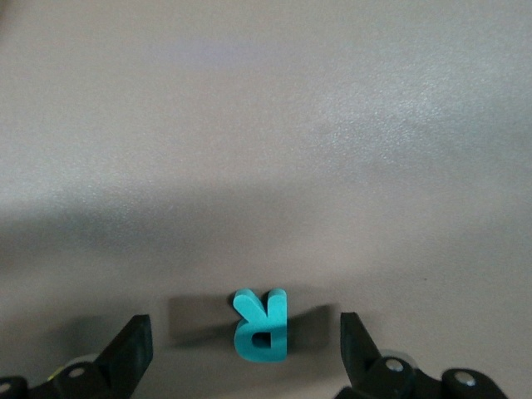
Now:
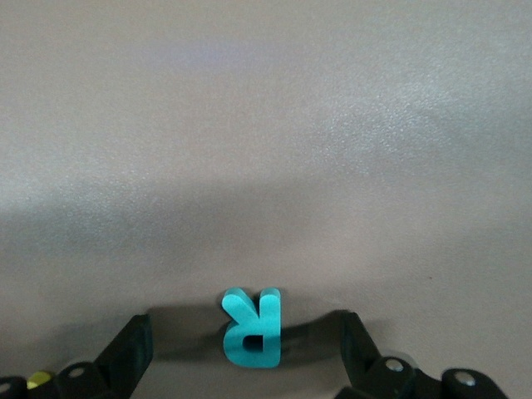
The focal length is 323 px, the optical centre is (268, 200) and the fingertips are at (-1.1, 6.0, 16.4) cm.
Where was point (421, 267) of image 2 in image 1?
[417, 269]
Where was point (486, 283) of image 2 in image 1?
[477, 283]
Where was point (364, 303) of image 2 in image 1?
[364, 303]
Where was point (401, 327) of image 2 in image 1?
[398, 325]
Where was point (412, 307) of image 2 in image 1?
[408, 306]
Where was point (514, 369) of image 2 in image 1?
[502, 363]
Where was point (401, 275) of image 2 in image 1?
[397, 277]
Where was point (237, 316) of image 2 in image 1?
[247, 315]
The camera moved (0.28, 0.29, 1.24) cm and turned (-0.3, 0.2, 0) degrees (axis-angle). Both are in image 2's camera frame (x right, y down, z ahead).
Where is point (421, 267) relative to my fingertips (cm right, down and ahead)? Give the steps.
Match in image 1: (417, 269)
Lens distortion: small
Corrected for the turn = (417, 269) rotated by (0.3, -0.2, 0) degrees = (415, 267)
Shift in x = 415 − 421 = -6 px, too small to triangulate
Depth ≈ 14.4 cm
Right of the camera = (x − centre x) × depth ÷ focal length = (421 − 268) × 14.4 ÷ 323 = 6.8 cm
Down from the camera = (y − centre y) × depth ÷ focal length = (267 − 200) × 14.4 ÷ 323 = 3.0 cm
Offset = (right, down, depth) − fingertips = (6.8, 3.0, 14.4) − (-1.1, 6.0, 16.4) = (7.9, -3.0, -2.0) cm
Between the fingers? no
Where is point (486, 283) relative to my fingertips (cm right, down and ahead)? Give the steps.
Match in image 1: (477, 283)
Lens distortion: small
Corrected for the turn = (477, 283) rotated by (0.3, -0.2, 0) degrees = (475, 281)
Shift in x = 475 − 486 = -11 px
Pixels from centre = 475 − 268 = 207 px
Depth = (focal length × move right − pixels from centre × move ahead) ÷ shift = (323 × 0.28 − 207 × 1.24) ÷ (-11) = (90.44 − 256.68) ÷ (-11) = -166.24 ÷ (-11) = 15.1 cm
Right of the camera = (x − centre x) × depth ÷ focal length = (486 − 268) × 15.1 ÷ 323 = 10.2 cm
Down from the camera = (y − centre y) × depth ÷ focal length = (283 − 200) × 15.1 ÷ 323 = 3.9 cm
Offset = (right, down, depth) − fingertips = (10.2, 3.9, 15.1) − (-1.1, 6.0, 16.4) = (11.3, -2.1, -1.3) cm
Between the fingers? no
